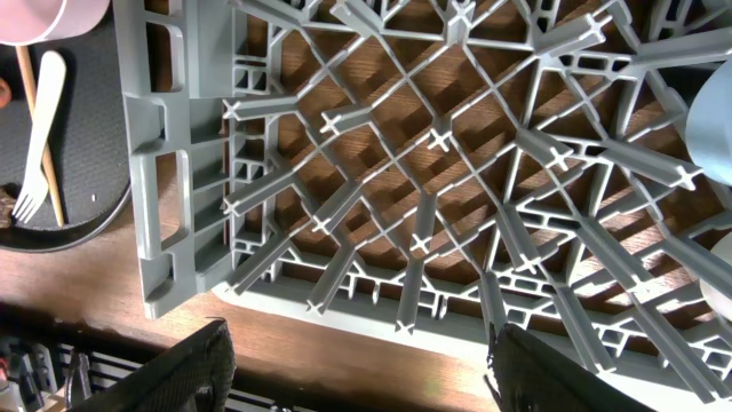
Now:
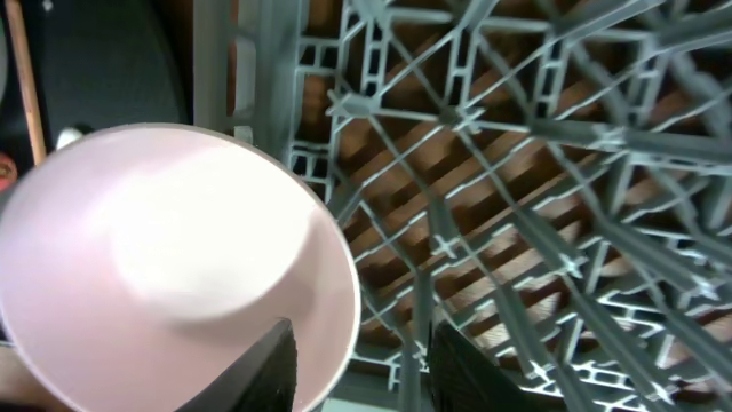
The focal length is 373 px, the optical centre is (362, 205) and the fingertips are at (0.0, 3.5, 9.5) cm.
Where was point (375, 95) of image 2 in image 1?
[304, 8]
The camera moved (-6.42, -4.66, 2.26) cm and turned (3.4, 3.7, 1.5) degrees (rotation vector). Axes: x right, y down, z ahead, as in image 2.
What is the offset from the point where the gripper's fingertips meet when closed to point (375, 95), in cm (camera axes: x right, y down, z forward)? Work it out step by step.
Match in image 1: (304, 8)
Lens distortion: small
With the camera's turn undone = (304, 8) rotated by (-3.4, -3.7, -1.5) degrees = (276, 35)
Shift in x = 276 − 375 = -99 px
Pixels from centre = 276 − 362 = -86 px
Depth = (focal length × move right − pixels from centre × move ahead) / shift = (373 × (-6.42) − (-86) × 2.26) / (-99) = (-2394.66 − (-194.36)) / (-99) = -2200.3 / (-99) = 22.2 cm
Right of the camera = (x − centre x) × depth / focal length = (375 − 362) × 22.2 / 373 = 0.8 cm
Down from the camera = (y − centre y) × depth / focal length = (95 − 205) × 22.2 / 373 = -6.5 cm
Offset = (right, down, depth) − fingertips = (0.8, -6.5, 22.2) − (0.0, 3.5, 9.5) = (0.8, -10.0, 12.7) cm
Between the fingers? no
